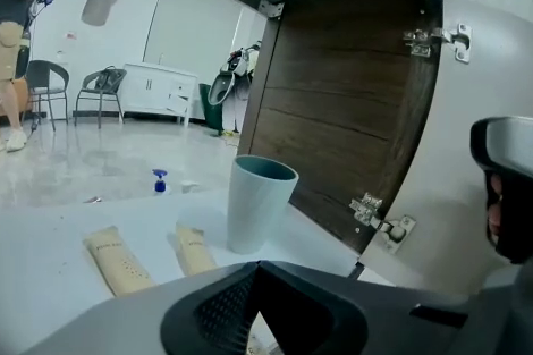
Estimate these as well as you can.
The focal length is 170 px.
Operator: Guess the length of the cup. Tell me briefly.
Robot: Physically, the cup is about 0.135 meters in length.
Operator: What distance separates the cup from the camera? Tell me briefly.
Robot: Looking through the camera, the cup is about 0.182 meters away.
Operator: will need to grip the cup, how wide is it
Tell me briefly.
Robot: To grasp the cup, the gripper must open about 0.066 meters.
